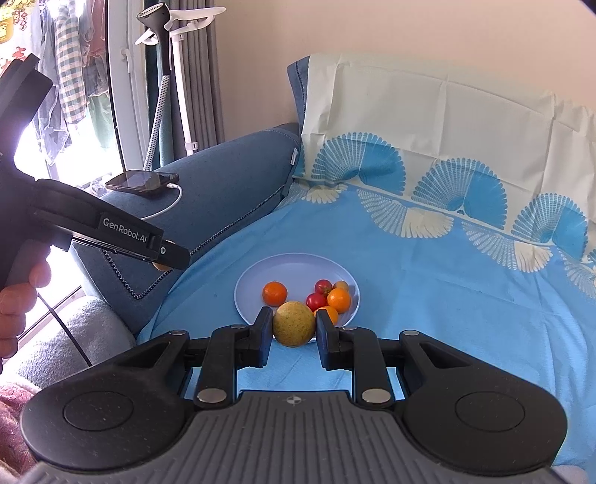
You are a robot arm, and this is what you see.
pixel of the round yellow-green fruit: (x=294, y=324)
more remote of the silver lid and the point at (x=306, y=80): Can't see any silver lid
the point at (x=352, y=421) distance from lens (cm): 4.9
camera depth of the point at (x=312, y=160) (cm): 73.5
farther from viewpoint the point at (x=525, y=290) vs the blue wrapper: No blue wrapper in view
